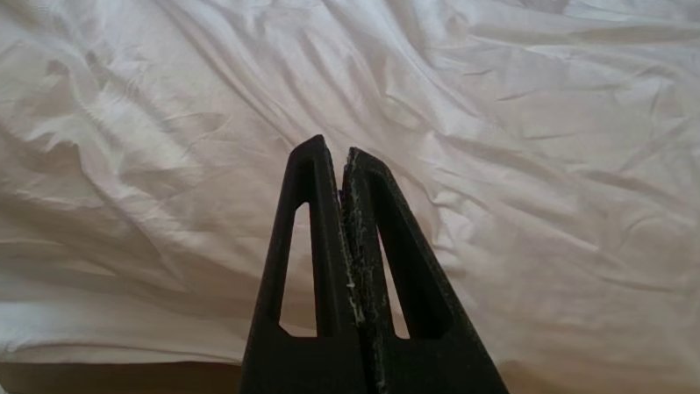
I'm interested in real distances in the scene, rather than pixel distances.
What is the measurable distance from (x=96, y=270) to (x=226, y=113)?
205 millimetres

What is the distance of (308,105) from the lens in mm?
408

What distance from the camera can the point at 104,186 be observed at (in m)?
0.397

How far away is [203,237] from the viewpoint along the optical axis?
1.294 feet

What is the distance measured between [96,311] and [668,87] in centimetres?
52.1

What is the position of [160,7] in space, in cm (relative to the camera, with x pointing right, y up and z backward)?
(-14.2, 14.2, -41.8)

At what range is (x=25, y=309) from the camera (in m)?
0.548

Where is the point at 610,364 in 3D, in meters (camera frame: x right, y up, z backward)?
(0.176, -0.114, -0.407)

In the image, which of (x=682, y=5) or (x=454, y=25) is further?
(x=682, y=5)

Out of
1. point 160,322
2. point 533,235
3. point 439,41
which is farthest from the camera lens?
point 160,322

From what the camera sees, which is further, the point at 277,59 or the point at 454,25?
the point at 454,25

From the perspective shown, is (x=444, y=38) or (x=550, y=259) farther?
(x=444, y=38)

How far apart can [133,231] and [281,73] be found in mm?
159

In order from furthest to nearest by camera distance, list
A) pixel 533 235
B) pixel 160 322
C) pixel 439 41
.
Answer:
1. pixel 160 322
2. pixel 439 41
3. pixel 533 235

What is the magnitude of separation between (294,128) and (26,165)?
19.9 cm

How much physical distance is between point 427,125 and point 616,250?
0.494 feet

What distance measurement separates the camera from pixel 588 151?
41.4 centimetres

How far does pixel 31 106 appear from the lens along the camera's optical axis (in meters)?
0.396

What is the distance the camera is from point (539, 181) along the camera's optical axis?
1.320 ft

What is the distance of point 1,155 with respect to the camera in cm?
39.7

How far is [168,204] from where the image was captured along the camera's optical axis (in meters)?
0.391

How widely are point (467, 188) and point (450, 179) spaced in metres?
0.013

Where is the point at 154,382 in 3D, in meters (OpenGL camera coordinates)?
(-0.250, -0.237, -0.714)
